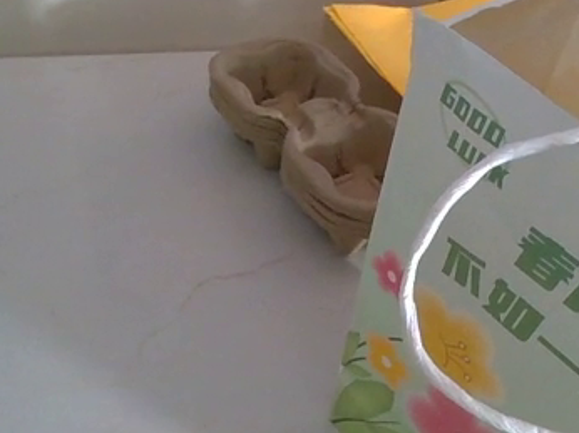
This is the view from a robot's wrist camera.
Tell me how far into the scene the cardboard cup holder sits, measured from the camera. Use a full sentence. The cardboard cup holder appears at a camera distance of 0.486 m.
